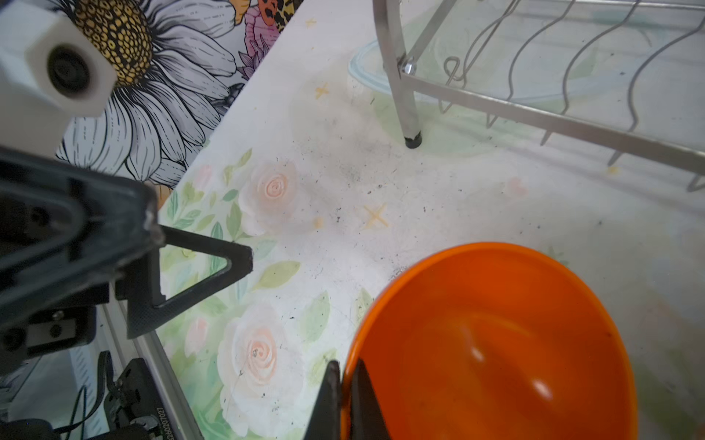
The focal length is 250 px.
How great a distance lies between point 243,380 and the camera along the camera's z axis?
252 mm

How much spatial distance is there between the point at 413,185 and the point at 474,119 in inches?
3.14

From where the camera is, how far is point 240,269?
153mm

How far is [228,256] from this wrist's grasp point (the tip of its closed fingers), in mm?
98

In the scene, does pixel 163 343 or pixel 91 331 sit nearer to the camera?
pixel 91 331

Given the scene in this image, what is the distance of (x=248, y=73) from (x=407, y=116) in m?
0.37

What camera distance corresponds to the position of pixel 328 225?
261 mm

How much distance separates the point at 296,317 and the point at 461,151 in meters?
0.22

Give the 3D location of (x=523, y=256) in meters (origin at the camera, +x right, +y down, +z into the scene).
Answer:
(0.072, 0.009, 0.099)

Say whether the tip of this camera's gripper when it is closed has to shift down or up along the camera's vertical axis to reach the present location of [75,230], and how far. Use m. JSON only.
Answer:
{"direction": "up", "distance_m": 0.051}

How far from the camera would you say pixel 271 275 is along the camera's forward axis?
0.27 metres

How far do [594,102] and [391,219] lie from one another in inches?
7.06

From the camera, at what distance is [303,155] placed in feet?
0.99

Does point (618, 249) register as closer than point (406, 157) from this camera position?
Yes

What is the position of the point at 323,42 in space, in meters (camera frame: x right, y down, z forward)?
(-0.031, -0.252, 0.347)

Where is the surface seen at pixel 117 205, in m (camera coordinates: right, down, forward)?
(-0.053, -0.006, 0.057)

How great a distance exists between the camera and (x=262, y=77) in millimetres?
381

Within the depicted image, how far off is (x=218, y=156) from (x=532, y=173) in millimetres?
388

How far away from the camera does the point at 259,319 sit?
0.26 meters

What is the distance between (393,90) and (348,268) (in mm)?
149

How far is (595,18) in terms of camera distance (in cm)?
21.1

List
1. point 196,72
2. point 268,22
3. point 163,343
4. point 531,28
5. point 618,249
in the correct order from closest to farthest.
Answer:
point 618,249 < point 531,28 < point 163,343 < point 196,72 < point 268,22

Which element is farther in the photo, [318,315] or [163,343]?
[163,343]

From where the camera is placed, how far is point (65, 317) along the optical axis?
0.410 ft

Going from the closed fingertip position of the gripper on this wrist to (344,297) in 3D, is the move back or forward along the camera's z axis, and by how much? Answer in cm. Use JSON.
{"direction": "forward", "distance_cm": 13.8}

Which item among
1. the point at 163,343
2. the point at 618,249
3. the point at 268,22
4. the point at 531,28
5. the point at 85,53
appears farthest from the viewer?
the point at 268,22

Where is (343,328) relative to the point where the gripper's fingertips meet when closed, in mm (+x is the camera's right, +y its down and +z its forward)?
(-1, 31, 131)
